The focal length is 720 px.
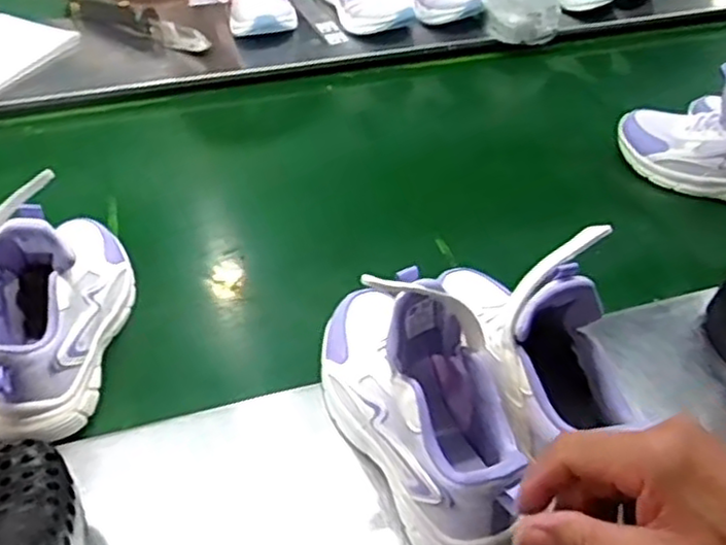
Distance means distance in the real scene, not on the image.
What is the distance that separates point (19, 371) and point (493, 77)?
806 millimetres

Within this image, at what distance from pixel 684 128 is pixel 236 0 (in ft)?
2.074

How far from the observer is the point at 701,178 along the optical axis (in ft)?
2.689

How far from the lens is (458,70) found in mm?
1092

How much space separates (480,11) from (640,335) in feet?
2.099

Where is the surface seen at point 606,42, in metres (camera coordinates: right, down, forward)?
(0.395, -0.373, 1.173)

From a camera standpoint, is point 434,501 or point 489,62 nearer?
point 434,501

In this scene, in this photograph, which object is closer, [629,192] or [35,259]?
[35,259]

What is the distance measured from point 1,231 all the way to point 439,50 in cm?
69.8

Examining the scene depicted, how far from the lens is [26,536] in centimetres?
39.9

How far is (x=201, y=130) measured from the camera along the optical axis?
3.120ft

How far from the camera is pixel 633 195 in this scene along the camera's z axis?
0.840 m

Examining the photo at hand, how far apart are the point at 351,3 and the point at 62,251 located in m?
0.655

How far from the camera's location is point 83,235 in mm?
704

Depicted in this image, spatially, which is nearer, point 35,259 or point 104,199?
point 35,259

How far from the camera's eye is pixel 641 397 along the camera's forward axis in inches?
23.58

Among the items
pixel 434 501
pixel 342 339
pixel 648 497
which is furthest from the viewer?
pixel 342 339

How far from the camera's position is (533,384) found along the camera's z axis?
0.496 metres

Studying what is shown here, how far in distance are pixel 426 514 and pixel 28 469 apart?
25.5 cm

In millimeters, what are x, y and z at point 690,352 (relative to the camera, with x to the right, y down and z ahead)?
(288, 70, 634)

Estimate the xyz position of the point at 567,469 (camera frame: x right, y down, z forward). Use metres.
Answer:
(0.095, 0.092, 0.337)

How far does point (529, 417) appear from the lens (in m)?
0.500

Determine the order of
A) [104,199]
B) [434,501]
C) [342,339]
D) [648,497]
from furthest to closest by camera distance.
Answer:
[104,199] → [342,339] → [434,501] → [648,497]
